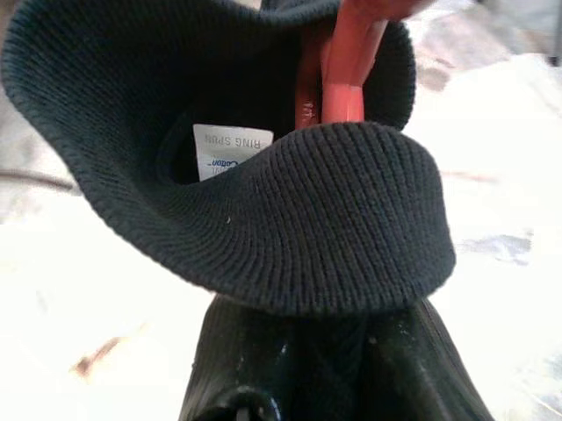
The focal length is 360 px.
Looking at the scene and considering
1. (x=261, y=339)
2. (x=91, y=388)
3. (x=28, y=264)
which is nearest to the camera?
(x=261, y=339)

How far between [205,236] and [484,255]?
877 mm

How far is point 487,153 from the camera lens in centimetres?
95.7

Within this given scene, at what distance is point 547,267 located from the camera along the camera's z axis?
2.597 ft

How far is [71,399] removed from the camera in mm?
652

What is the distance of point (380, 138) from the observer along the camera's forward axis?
2.19 inches

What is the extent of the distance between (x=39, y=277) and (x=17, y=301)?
0.195ft

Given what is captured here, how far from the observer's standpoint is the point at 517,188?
0.898 m

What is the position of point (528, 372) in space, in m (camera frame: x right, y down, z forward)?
(0.455, 0.302, 0.676)

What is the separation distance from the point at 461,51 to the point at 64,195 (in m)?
1.298

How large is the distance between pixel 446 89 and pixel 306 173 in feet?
3.957

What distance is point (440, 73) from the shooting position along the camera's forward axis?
1.143m

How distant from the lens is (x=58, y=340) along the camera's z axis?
70.6cm

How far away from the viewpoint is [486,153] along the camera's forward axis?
0.957 meters

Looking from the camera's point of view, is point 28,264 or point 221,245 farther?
point 28,264

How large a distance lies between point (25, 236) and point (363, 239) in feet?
3.310

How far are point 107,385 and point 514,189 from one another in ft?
3.316

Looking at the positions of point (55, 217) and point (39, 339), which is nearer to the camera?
point (39, 339)

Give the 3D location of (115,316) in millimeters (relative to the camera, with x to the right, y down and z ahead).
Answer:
(-351, 213, 729)

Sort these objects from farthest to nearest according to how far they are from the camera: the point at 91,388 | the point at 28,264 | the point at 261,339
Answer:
the point at 28,264
the point at 91,388
the point at 261,339

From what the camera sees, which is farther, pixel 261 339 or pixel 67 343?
pixel 67 343

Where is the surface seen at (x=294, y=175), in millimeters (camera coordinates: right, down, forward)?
(1, -6, 57)

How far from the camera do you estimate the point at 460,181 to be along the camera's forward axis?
910 mm
